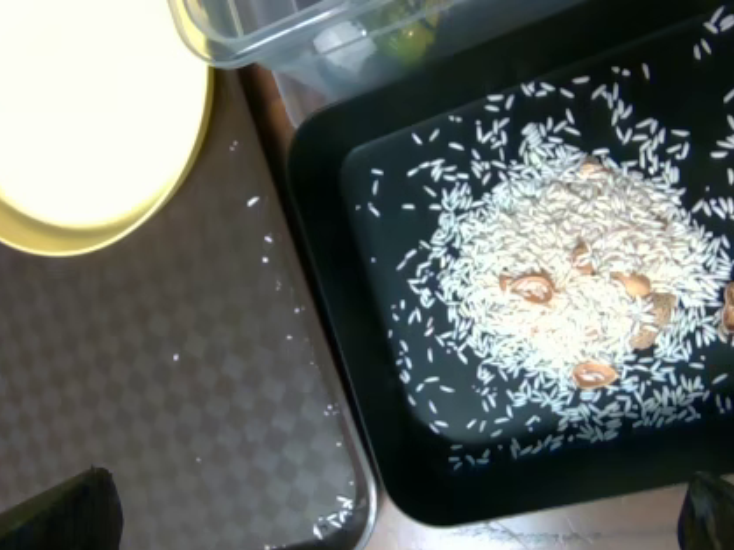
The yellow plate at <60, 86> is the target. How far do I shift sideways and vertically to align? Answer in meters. Shift it 0.184 m to the left and 0.056 m up.
